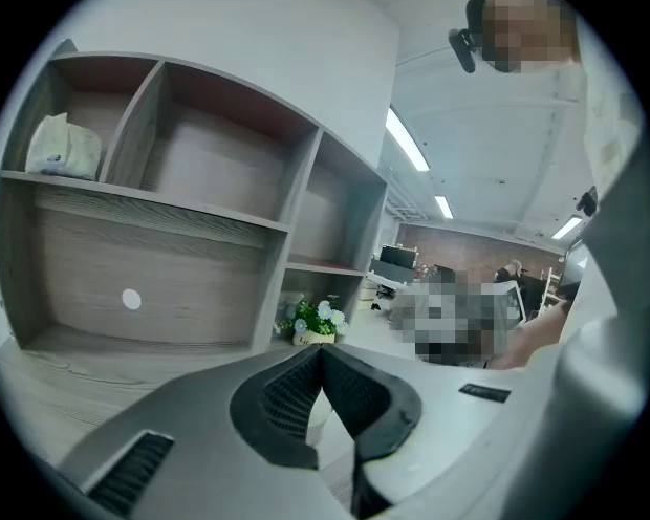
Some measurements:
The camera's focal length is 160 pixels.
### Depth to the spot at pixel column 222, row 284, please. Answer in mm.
It's roughly 343 mm from the lens.

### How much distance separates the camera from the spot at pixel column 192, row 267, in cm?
Somewhere near 29 cm.

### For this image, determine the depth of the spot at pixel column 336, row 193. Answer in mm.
Looks like 480 mm.

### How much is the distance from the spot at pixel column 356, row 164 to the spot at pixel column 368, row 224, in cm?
They're about 18 cm apart.

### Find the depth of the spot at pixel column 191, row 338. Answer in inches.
Depth: 12 in.

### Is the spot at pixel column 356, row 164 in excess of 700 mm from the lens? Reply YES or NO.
NO

